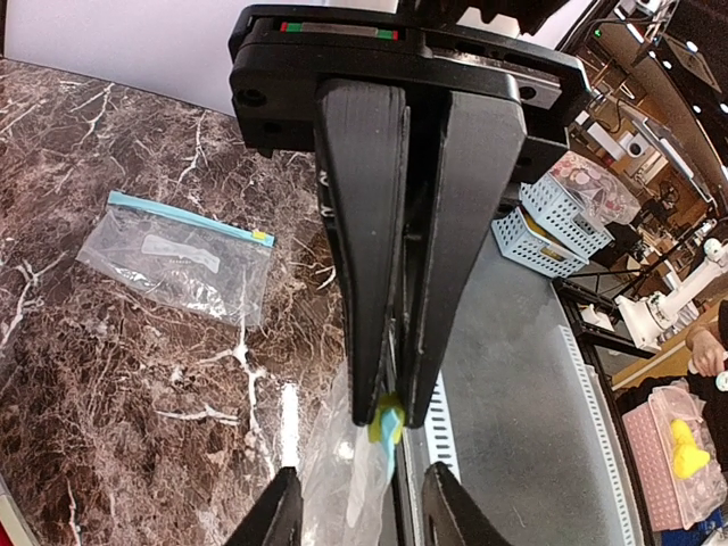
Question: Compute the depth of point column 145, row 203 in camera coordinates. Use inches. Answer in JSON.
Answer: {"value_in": 15.3}

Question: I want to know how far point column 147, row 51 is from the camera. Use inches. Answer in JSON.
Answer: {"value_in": 21.2}

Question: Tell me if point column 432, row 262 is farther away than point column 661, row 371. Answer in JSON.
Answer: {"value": false}

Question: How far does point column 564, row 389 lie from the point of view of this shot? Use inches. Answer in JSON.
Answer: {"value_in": 22.0}

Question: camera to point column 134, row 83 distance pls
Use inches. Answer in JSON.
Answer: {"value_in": 22.7}

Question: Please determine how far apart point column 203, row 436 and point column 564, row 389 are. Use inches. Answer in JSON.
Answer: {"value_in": 21.4}

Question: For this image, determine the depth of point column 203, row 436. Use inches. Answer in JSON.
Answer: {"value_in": 11.3}

